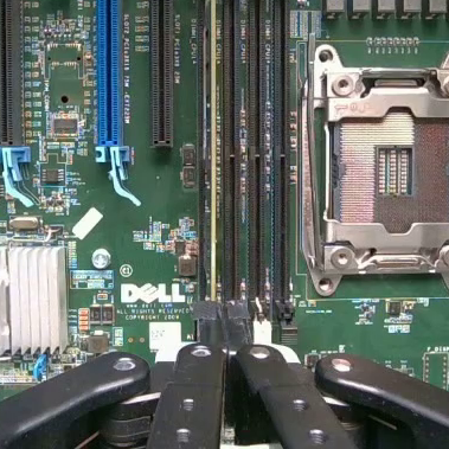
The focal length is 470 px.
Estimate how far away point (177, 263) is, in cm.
19.7
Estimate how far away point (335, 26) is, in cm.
19.5
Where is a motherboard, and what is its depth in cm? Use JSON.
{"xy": [278, 149], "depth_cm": 19.3}
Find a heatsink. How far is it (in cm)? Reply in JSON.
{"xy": [7, 292], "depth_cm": 18.7}
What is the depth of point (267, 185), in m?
0.194
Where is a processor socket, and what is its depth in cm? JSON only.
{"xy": [397, 209], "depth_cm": 19.5}
